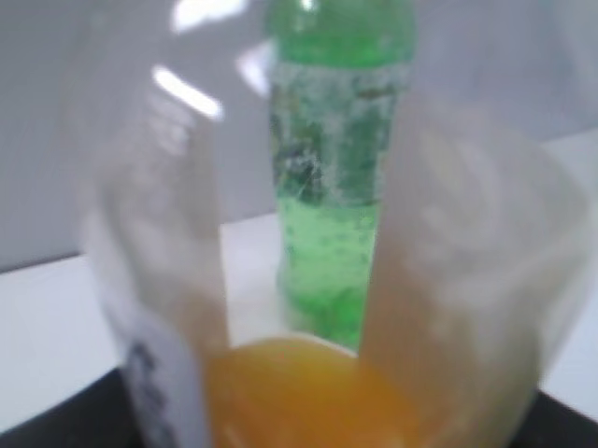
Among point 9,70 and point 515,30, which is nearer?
point 9,70

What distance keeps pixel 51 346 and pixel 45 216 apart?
8.6 cm

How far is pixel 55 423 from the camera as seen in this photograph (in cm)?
6.7

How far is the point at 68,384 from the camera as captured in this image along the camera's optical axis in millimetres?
232

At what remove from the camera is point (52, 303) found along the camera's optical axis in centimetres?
28.1

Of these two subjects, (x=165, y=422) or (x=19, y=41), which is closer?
(x=165, y=422)

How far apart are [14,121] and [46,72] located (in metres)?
0.034

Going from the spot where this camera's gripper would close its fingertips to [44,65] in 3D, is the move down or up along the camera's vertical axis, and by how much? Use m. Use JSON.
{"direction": "up", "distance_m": 0.111}

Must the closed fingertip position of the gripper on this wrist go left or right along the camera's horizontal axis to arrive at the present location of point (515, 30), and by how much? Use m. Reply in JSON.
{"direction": "right", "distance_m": 0.177}

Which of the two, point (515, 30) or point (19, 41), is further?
point (515, 30)

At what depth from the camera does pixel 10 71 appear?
0.806 ft

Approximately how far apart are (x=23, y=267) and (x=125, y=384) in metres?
0.283

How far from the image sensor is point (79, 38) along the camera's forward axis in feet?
0.827

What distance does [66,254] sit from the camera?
0.316 m

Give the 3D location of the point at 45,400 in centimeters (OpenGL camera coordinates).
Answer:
(-12.4, -9.2, -22.3)

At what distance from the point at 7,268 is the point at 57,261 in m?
0.031

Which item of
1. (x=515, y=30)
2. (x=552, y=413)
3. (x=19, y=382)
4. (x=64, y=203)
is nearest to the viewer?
(x=552, y=413)

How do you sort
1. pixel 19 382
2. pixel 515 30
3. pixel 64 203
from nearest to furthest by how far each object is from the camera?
pixel 19 382, pixel 64 203, pixel 515 30

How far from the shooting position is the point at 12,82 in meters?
0.249

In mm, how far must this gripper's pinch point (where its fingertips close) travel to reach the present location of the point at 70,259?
253

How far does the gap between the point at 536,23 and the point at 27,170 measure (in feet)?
1.332

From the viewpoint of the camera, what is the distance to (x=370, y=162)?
8.21 inches

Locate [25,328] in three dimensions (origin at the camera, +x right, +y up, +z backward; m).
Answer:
(-0.157, -0.067, -0.264)

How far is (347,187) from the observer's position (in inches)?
8.16

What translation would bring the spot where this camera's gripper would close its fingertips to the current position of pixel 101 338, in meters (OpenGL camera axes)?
(-0.113, -0.038, -0.137)

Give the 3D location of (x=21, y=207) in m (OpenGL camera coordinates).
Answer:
(-0.173, 0.002, -0.286)

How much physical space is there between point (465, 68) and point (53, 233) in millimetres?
337
